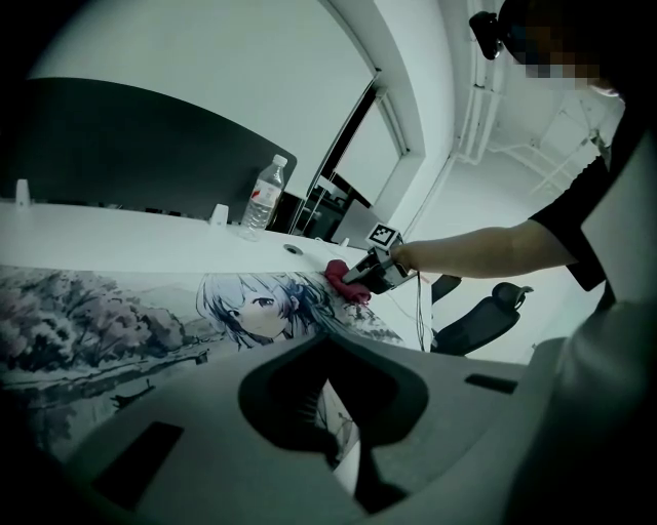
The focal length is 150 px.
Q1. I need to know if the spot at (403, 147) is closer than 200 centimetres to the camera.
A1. yes

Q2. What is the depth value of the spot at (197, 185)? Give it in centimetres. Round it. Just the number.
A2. 27

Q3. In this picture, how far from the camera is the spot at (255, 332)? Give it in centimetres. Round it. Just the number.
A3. 18

